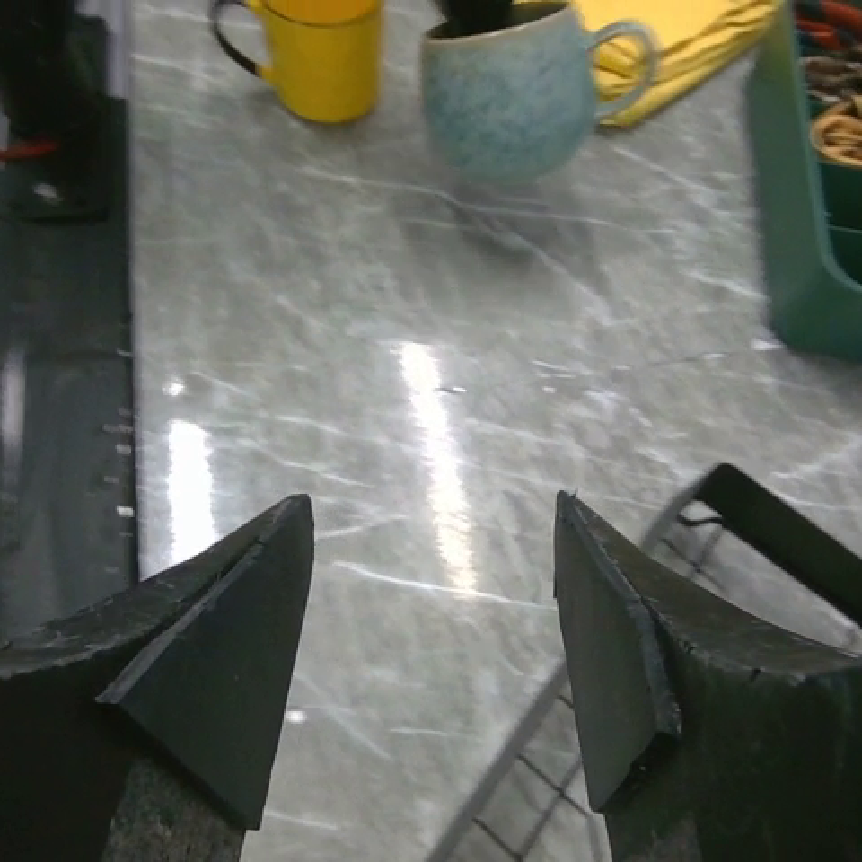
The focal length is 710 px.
<question>Two claims: the yellow mug @ (315, 56) is to the left of the grey-green mug @ (512, 99), or the yellow mug @ (315, 56) is to the right of the grey-green mug @ (512, 99), from the camera's view. Which direction appears in the false claim: right or left?</question>
<answer>right</answer>
<question>Camera's view: is rightward or leftward the way to push the grey-green mug @ (512, 99) so it ends up touching the yellow mug @ (315, 56)?</question>
<answer>leftward</answer>
